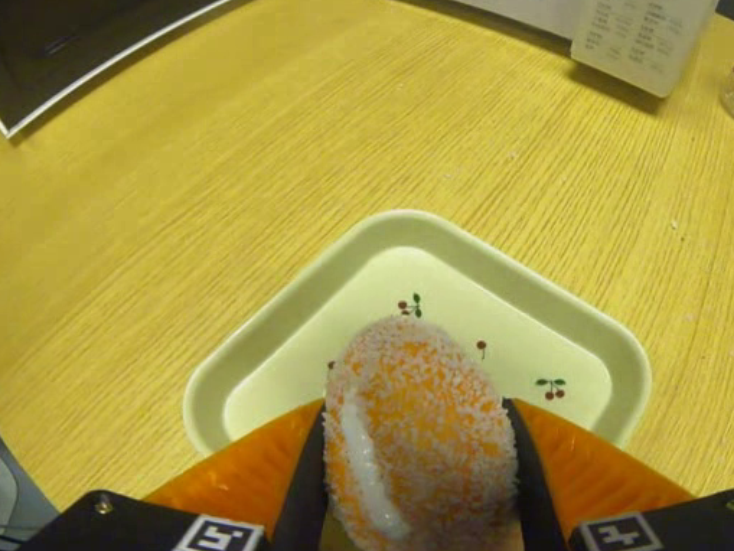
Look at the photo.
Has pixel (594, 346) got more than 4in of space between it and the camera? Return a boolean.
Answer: true
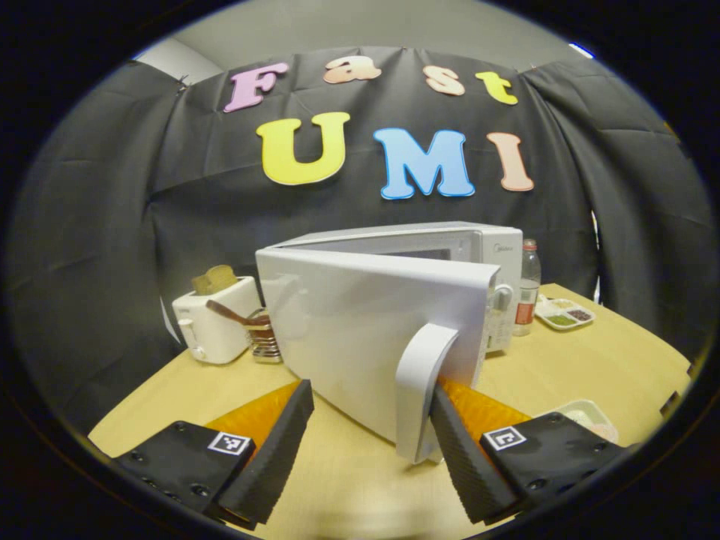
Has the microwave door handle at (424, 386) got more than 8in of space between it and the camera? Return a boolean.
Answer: false
